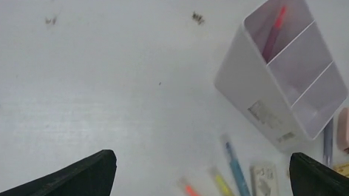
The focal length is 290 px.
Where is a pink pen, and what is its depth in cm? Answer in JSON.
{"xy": [274, 30], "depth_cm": 35.9}
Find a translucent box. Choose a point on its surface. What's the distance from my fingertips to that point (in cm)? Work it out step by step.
Where the fingertips would meet: at (200, 156), depth ≈ 14.9 cm
Translucent box: at (245, 85), depth ≈ 34.6 cm
Ahead = object depth - fingertip depth = 34.6 - 14.9 = 19.7 cm
Right of the fingertips ≈ 4.7 cm
Down from the fingertips ≈ -6.3 cm
Distance = sqrt(ahead^2 + right^2 + down^2) = sqrt(19.7^2 + 4.7^2 + (-6.3)^2) = 21.2 cm
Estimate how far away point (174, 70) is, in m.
0.396
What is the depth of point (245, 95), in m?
0.362
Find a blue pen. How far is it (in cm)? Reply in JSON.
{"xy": [240, 180], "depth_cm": 36.0}
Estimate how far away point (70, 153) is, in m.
0.331
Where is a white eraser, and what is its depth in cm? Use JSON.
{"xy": [265, 187], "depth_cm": 35.8}
